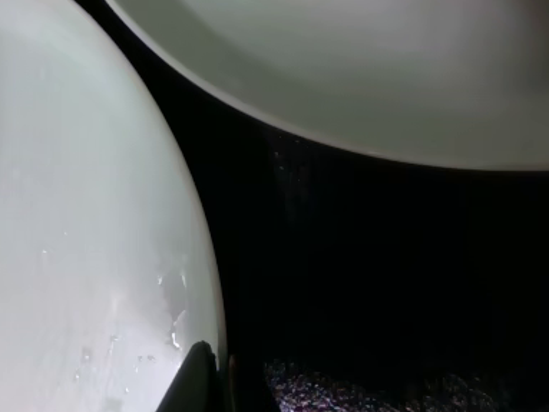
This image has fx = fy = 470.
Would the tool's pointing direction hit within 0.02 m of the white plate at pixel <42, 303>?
No.
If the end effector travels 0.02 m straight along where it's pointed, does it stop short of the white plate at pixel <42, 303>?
Yes.
